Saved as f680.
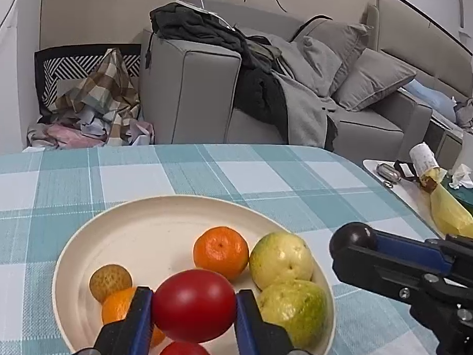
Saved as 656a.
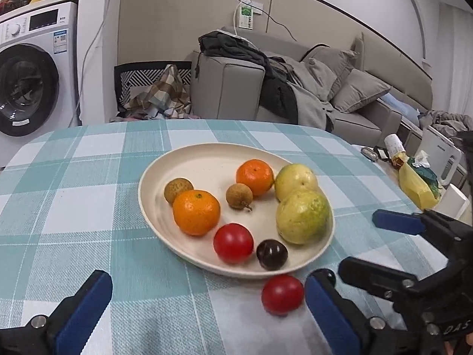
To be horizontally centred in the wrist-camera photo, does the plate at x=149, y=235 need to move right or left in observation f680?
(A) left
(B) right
(B) right
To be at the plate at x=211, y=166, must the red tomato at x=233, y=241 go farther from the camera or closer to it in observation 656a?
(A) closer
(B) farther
(B) farther
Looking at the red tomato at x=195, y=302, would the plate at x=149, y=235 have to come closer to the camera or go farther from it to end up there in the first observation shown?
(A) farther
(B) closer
(B) closer
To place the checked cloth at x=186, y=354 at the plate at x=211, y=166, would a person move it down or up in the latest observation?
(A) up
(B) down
(A) up
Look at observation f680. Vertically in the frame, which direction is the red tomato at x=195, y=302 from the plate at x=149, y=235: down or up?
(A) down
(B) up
(A) down
